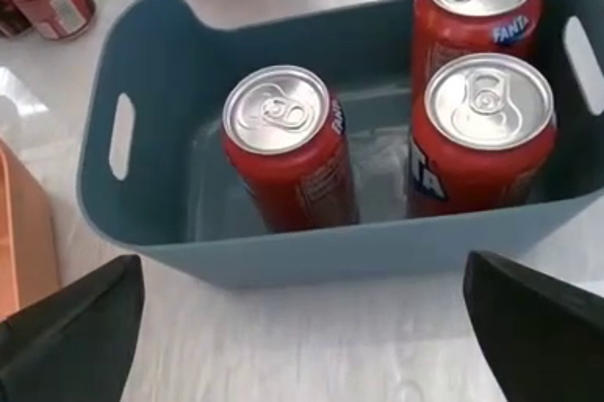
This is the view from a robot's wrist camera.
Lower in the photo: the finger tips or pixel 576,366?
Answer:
pixel 576,366
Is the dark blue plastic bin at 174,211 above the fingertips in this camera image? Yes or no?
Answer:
yes
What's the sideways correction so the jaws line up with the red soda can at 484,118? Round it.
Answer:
right: 9 centimeters
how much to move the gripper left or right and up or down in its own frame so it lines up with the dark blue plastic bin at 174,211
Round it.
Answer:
left: 7 centimeters; down: 8 centimeters
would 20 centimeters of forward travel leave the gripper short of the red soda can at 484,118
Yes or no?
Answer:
no
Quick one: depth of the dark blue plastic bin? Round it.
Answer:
36 centimeters
